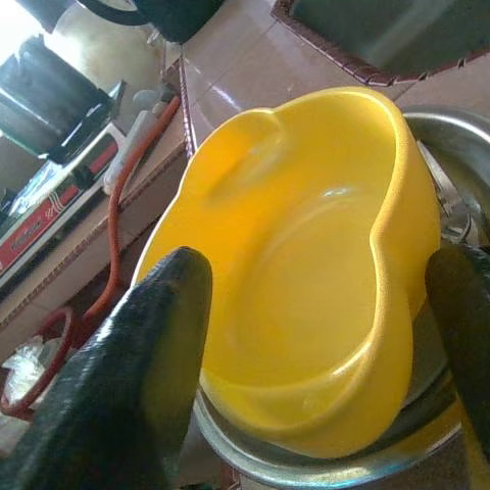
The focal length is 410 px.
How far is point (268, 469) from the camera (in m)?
0.116
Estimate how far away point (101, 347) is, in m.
0.063
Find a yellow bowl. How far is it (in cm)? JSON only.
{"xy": [305, 255], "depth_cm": 16.7}
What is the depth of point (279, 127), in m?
0.161
